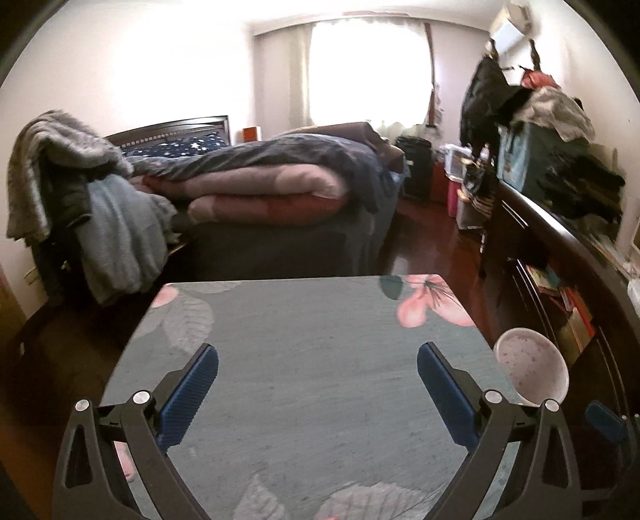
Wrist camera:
| range to pixel (x=449, y=123) | 2186mm |
| pixel (x=379, y=106) depth estimate | 2390mm |
| pixel (x=145, y=324) compared to pixel (x=259, y=452), nearer | pixel (x=259, y=452) |
| pixel (x=405, y=436) observed depth | 207mm |
| more remote of pixel (x=228, y=331) and pixel (x=323, y=385) | pixel (x=228, y=331) |
